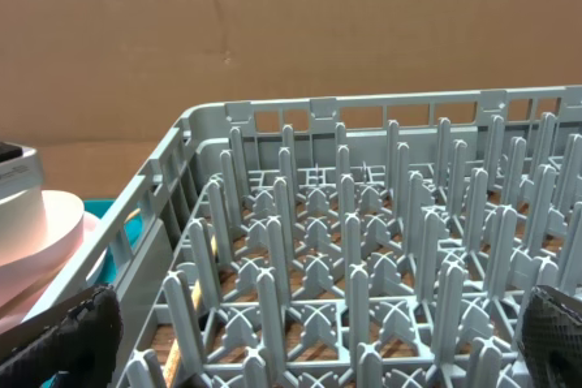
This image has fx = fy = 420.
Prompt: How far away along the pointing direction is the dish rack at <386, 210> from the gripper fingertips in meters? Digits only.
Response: 0.294

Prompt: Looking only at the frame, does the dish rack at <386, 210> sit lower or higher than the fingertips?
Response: higher

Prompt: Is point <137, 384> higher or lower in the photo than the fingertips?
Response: lower

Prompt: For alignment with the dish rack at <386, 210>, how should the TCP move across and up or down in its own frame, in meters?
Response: 0.064 to the right, 0.160 down

